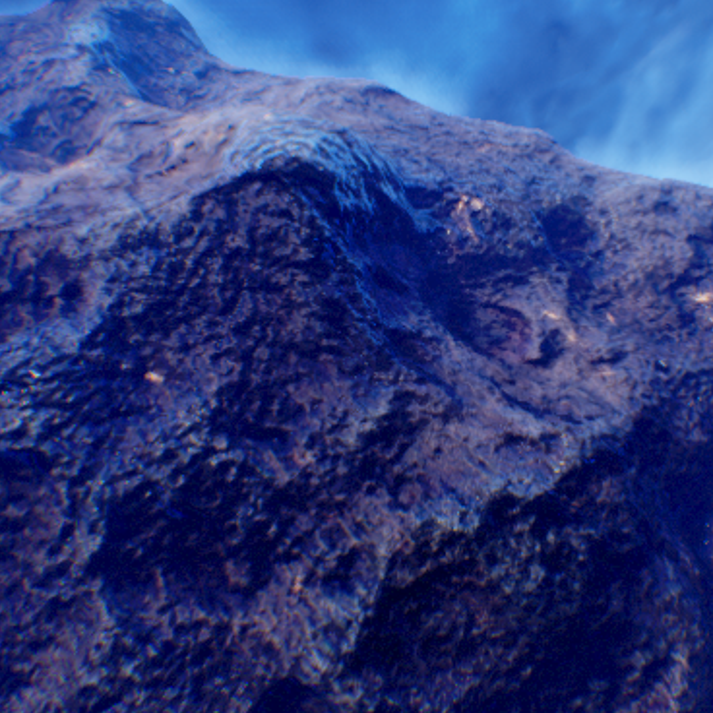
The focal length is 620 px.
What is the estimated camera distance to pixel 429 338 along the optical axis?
434 centimetres

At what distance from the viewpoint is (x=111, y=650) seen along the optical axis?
3.50 metres

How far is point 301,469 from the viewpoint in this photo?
368 centimetres

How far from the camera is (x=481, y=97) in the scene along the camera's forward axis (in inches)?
407

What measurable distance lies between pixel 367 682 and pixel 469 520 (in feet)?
3.03

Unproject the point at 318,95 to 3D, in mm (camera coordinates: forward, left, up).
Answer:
(6069, 343, 2594)

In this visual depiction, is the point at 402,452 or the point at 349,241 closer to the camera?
the point at 402,452

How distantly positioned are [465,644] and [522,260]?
2.95m

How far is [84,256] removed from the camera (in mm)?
4077

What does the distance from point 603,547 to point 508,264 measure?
2413mm

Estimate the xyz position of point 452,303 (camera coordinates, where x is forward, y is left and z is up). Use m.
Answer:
(4.91, -0.79, 0.44)

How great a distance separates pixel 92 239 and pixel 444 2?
265 inches

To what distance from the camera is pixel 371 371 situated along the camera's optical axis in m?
4.01

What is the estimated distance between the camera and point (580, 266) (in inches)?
196

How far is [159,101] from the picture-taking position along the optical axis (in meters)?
6.46

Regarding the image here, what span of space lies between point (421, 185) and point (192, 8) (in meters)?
4.33

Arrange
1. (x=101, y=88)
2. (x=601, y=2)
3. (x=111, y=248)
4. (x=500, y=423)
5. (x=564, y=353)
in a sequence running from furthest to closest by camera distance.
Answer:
1. (x=601, y=2)
2. (x=101, y=88)
3. (x=564, y=353)
4. (x=111, y=248)
5. (x=500, y=423)

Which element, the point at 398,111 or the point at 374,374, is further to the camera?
the point at 398,111

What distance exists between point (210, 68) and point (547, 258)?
4.38 metres

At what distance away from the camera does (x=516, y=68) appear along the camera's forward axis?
32.8 ft

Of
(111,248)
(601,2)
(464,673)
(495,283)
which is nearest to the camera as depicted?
(464,673)

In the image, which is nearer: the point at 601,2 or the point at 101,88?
the point at 101,88

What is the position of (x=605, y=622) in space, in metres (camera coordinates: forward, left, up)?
(3.47, -1.43, -1.50)
